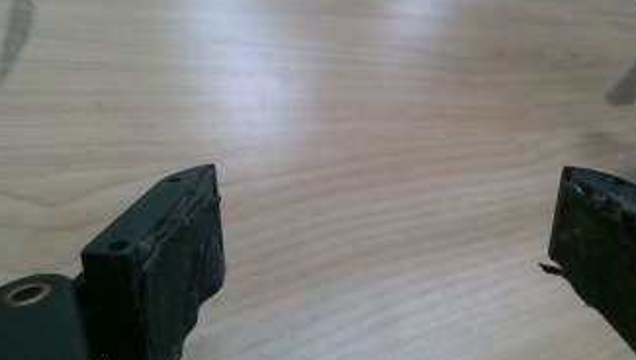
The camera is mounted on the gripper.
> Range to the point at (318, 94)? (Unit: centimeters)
21.7cm
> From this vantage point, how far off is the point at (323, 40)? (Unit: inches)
10.2in
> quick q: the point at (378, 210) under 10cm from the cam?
No
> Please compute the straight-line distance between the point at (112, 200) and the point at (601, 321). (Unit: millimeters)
182mm
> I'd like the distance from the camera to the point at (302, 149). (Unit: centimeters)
18.5cm
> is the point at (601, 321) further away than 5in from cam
Yes
